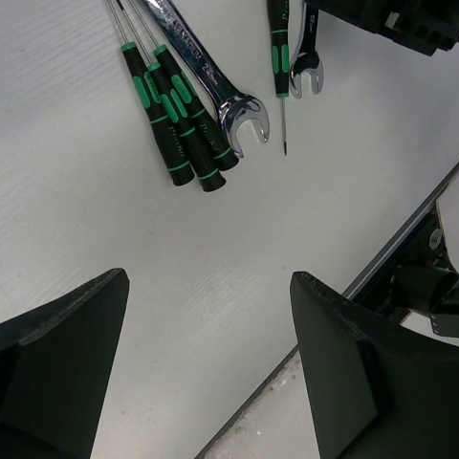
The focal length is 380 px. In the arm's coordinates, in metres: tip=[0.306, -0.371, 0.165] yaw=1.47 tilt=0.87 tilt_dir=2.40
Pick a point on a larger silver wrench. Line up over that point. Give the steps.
Larger silver wrench: at (207, 81)
Going straight down, the gripper lands at: (100, 224)
Error right in the image ≈ 0.079 m
Error up in the image ≈ 0.098 m
Image right, in the arm's axes = (cos(yaw), sin(yaw)) = (cos(1.47), sin(1.47)) = (0.101, 0.995)
Image up, in the arm's axes = (-sin(yaw), cos(yaw)) = (-0.995, 0.101)
Move = error right · image right + error up · image up = 0.079 · (0.101, 0.995) + 0.098 · (-0.995, 0.101) = (-0.090, 0.089) m
Target = tip + move = (0.306, -0.371) + (-0.090, 0.089) = (0.216, -0.282) m
Distance to move = √((-0.090)² + 0.089²) = 0.127 m
Lined up to begin with (within 0.02 m)? 0.127 ≥ 0.02, so no
